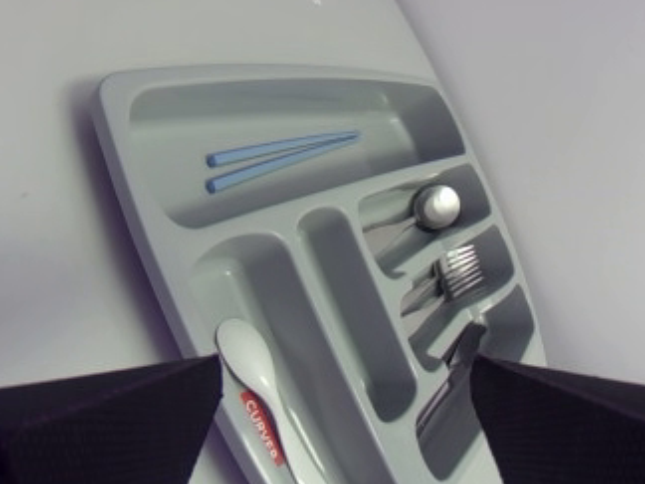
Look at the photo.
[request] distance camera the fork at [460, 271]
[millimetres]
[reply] 421 millimetres
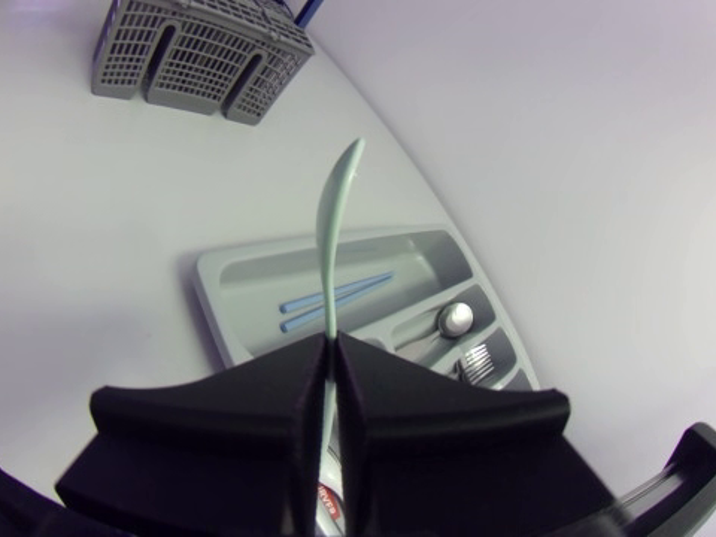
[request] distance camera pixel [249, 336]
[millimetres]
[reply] 234 millimetres
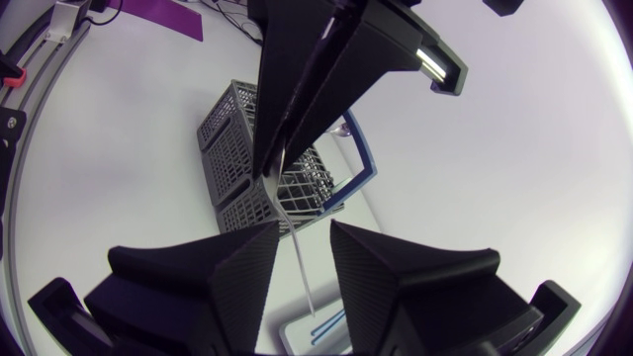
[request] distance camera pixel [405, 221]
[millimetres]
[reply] 690 millimetres
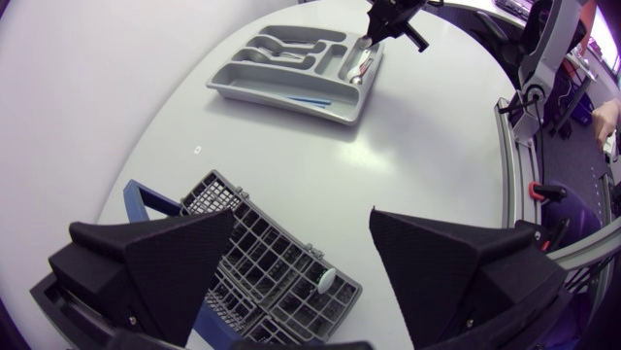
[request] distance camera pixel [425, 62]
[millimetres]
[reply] 452 millimetres
